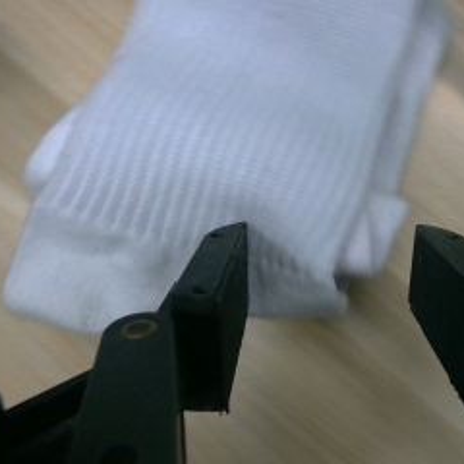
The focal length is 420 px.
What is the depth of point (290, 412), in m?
0.13
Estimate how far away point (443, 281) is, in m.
0.08
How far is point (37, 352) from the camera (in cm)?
13.8
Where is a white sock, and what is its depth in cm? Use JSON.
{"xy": [242, 120], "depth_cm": 11.0}
